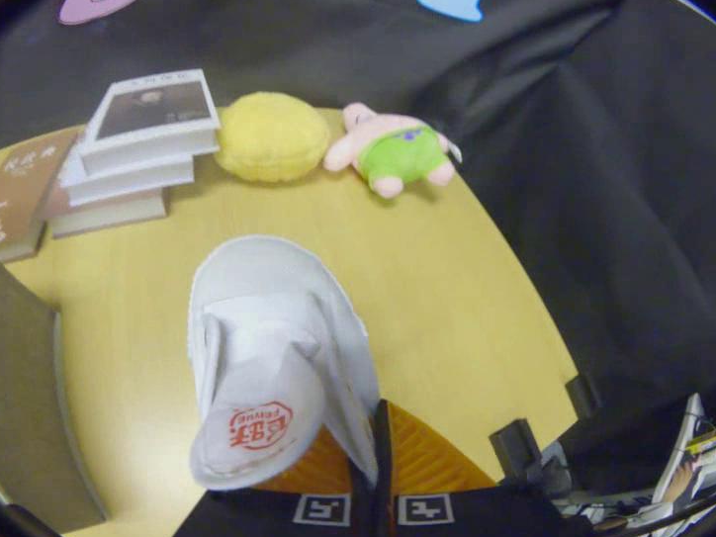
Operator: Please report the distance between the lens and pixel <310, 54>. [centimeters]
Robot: 61.3 centimeters, roughly.
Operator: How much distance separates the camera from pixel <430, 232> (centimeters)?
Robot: The camera is 48.7 centimeters from pixel <430, 232>.
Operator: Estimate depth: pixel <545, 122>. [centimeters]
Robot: Roughly 80.3 centimeters.
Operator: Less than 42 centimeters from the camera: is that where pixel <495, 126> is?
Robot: nope
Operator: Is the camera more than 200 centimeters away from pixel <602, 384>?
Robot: nope
